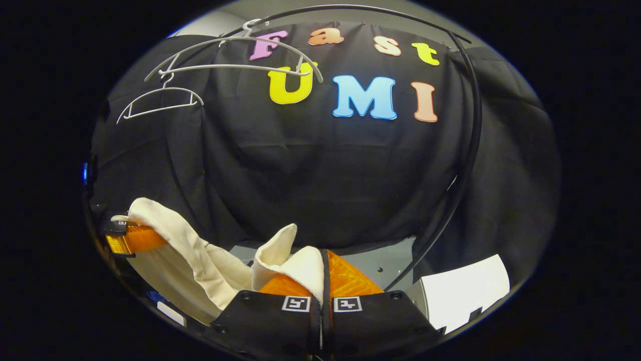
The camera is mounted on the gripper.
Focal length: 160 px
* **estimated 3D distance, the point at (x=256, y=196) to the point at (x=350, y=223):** 681 mm
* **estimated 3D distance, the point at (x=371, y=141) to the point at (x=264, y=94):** 692 mm
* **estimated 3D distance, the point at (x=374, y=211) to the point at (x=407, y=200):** 250 mm
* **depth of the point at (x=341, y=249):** 1212 mm
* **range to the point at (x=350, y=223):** 1071 mm
